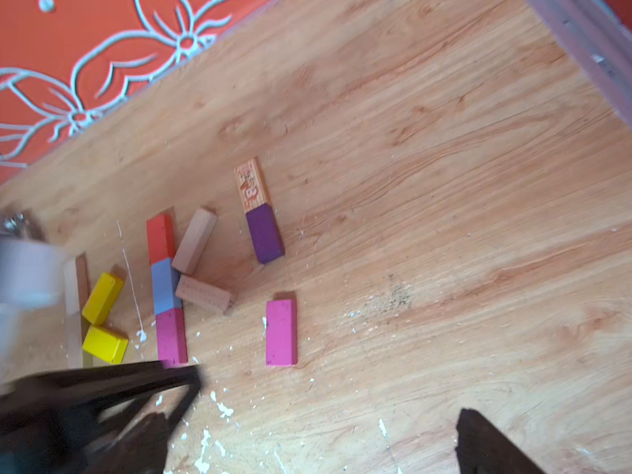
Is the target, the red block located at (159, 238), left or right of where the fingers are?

left

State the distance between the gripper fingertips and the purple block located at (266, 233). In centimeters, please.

28.0 centimeters

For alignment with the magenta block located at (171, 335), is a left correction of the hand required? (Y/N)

Y

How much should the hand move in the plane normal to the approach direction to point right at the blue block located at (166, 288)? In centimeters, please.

left: 18.1 centimeters, down: 12.8 centimeters

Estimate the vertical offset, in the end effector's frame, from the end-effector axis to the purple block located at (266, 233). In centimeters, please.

down: 6.1 centimeters

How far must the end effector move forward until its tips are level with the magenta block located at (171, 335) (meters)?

0.224 meters

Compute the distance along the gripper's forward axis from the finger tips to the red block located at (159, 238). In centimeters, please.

31.1 centimeters

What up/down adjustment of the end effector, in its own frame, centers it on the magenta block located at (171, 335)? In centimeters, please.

down: 16.3 centimeters

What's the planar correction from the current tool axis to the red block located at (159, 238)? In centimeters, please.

left: 20.2 centimeters, down: 8.8 centimeters

